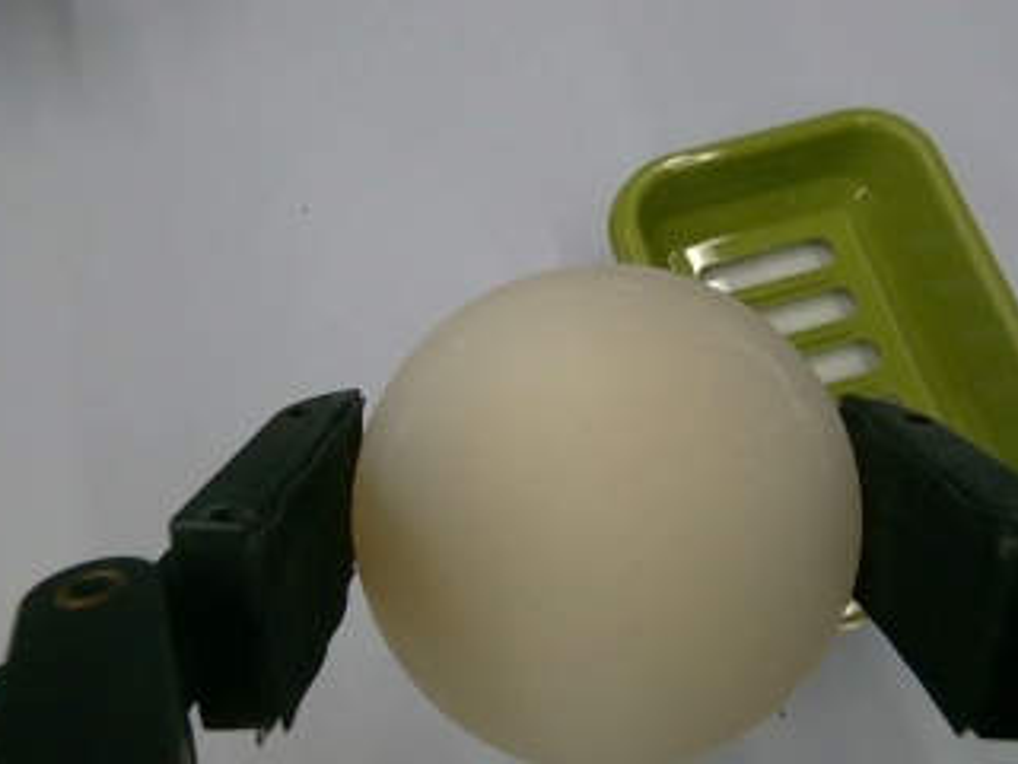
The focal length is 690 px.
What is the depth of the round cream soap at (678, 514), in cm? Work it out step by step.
Real span ≈ 6.1 cm
Opposite edges: (354, 514), (857, 514)
Span in pixels = 857 - 354 = 503 px
Distance from the camera = focal length * real span / span in pixels = 690 * 6.1 / 503 = 8.4 cm
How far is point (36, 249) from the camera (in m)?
0.24
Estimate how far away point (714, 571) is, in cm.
7.8
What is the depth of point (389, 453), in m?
0.08
